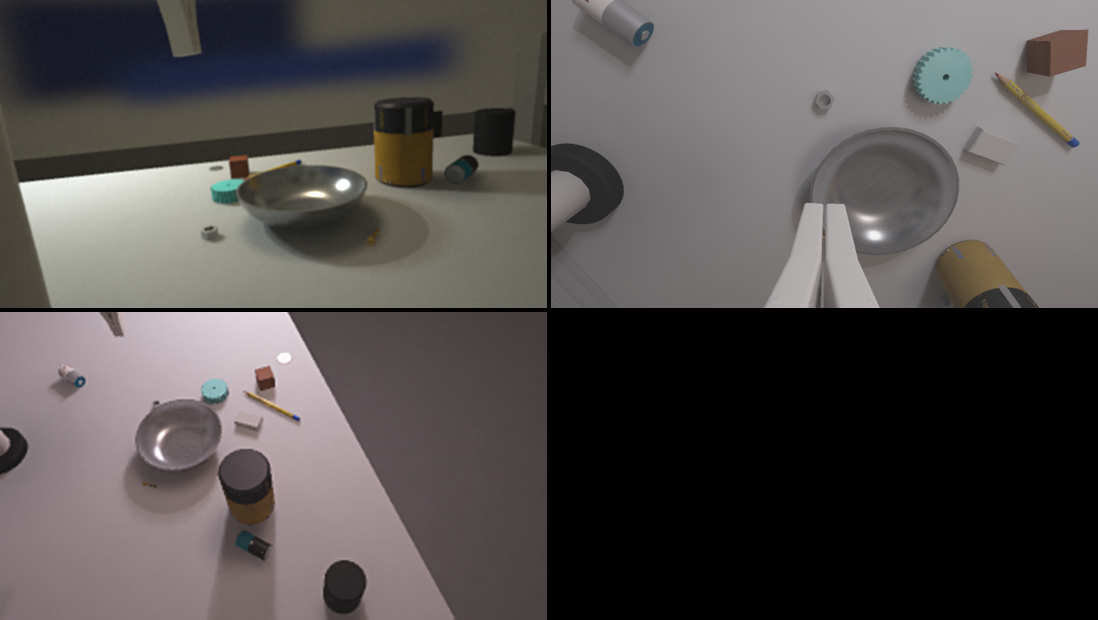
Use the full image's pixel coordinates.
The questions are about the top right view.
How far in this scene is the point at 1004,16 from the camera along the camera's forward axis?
9.59 inches

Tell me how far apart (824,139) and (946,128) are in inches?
4.97

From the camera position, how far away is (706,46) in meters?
0.25

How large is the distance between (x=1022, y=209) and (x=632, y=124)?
17.30 inches

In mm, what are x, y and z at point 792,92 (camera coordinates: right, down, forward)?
(-31, -60, 268)

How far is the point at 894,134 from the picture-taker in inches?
10.52

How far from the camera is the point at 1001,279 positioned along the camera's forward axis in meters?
0.28

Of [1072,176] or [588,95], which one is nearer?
[588,95]

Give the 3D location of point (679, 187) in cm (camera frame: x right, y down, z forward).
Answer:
(-16.3, 3.8, 30.9)

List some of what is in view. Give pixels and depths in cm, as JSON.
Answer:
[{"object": "bowl", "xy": [888, 187], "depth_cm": 30.7}, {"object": "block", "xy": [991, 145], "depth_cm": 27.8}, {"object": "can", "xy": [979, 278], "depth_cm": 29.0}, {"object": "gear", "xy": [951, 72], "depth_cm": 24.5}, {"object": "pen", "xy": [1037, 111], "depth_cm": 27.0}, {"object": "nut", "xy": [820, 104], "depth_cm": 26.5}]

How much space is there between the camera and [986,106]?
276mm

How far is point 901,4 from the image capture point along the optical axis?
23.9 centimetres

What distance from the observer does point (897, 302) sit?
1.266 ft

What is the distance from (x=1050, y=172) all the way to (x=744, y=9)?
0.36 m

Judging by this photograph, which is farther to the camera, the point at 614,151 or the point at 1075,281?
the point at 1075,281

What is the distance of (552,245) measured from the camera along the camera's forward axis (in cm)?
33.1

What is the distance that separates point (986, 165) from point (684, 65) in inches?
12.76

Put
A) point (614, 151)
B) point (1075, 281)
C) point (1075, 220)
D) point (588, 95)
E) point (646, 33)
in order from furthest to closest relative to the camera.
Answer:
point (1075, 281) > point (1075, 220) > point (614, 151) > point (588, 95) > point (646, 33)
